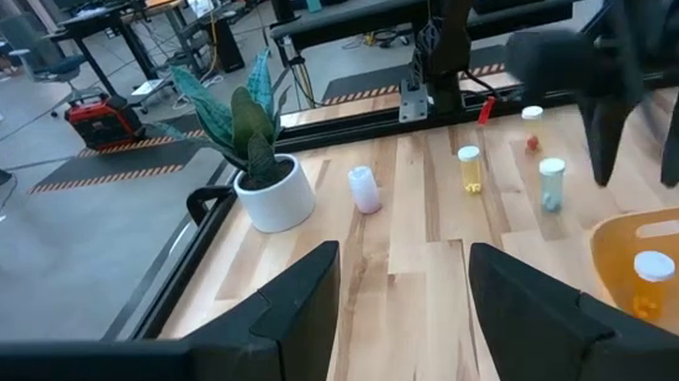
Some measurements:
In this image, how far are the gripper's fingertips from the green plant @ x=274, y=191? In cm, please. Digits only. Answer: 44.4
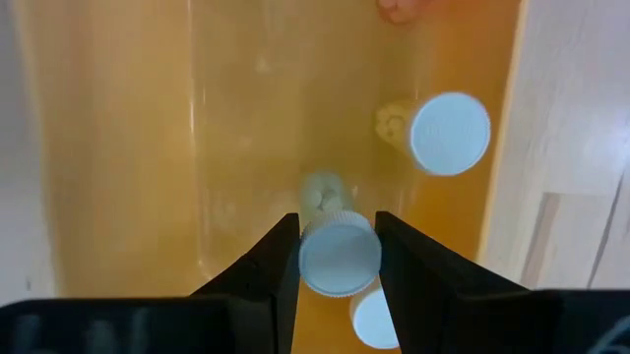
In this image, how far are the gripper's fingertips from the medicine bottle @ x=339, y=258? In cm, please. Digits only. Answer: 1.4
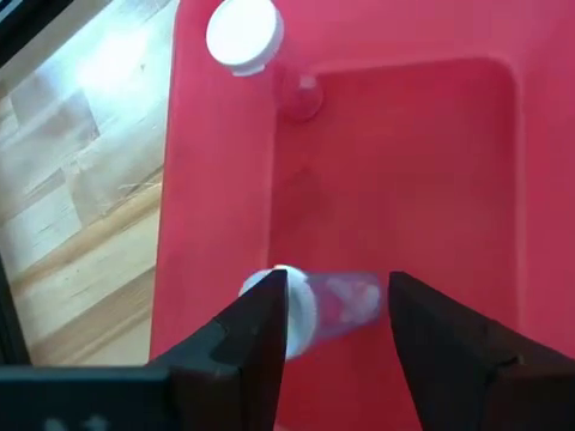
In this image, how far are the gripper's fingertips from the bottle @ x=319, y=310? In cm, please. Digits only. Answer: 0.9
